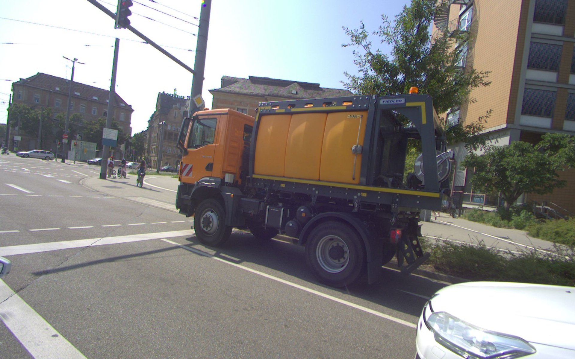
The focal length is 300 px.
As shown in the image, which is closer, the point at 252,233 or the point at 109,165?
the point at 252,233

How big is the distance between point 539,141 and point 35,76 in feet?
326

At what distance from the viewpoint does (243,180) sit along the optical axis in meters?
7.33

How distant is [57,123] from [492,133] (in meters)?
93.2

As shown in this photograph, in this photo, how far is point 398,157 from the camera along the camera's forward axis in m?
6.51

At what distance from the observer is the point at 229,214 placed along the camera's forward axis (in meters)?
6.14

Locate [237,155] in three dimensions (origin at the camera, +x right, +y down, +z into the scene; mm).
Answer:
(-1174, -709, 6820)

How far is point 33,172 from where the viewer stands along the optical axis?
66.6ft

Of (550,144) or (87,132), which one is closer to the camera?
(550,144)

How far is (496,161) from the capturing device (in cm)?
2292

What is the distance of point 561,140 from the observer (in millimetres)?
20185

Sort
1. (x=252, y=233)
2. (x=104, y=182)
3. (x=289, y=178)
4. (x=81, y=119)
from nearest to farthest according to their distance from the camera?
(x=289, y=178)
(x=252, y=233)
(x=104, y=182)
(x=81, y=119)

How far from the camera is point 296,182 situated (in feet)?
17.5

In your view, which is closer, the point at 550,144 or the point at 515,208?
the point at 550,144

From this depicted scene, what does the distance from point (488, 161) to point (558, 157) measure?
4797 millimetres

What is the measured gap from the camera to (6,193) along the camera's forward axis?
10422 mm

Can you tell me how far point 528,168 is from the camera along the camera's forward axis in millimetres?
19651

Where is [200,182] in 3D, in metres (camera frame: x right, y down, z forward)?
(-1.99, -0.10, 6.67)

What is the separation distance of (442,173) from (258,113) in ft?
11.6

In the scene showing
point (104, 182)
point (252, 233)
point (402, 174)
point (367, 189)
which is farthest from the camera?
point (104, 182)

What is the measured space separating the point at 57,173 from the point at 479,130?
26507mm

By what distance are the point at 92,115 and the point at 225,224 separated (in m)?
91.0

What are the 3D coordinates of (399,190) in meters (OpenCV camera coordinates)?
(1.63, 0.05, 4.36)
